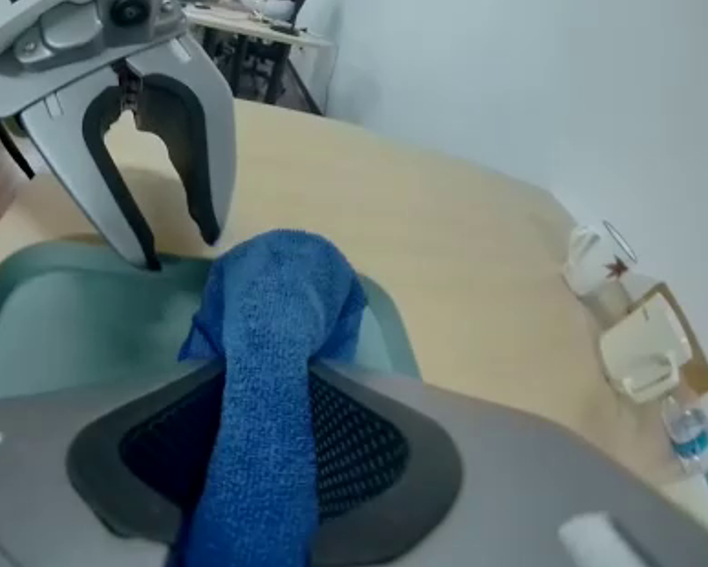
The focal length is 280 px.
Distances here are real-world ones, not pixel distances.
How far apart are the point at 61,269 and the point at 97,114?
0.092m

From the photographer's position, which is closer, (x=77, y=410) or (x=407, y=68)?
(x=77, y=410)

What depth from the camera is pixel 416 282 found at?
9.10 inches

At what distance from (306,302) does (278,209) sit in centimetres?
12.3

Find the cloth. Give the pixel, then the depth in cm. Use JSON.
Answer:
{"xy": [266, 313], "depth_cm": 10.3}

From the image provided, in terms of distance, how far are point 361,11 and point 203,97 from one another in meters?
2.120

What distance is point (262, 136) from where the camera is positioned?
0.856ft

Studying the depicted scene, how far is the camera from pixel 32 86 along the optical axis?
0.144 ft

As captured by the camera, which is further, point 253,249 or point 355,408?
point 253,249

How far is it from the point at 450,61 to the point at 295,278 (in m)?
1.307

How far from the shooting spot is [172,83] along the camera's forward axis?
89mm

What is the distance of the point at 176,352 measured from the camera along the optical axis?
11.9cm

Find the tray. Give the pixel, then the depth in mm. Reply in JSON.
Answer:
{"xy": [37, 306], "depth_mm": 85}

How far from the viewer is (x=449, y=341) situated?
21.1 cm

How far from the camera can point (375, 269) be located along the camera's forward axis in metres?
0.219

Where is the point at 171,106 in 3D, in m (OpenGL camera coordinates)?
(-0.091, 0.090, -0.101)

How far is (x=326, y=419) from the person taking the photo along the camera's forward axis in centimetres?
9.4

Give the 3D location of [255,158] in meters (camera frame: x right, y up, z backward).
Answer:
(-0.092, 0.120, -0.233)

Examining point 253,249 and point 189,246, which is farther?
point 189,246
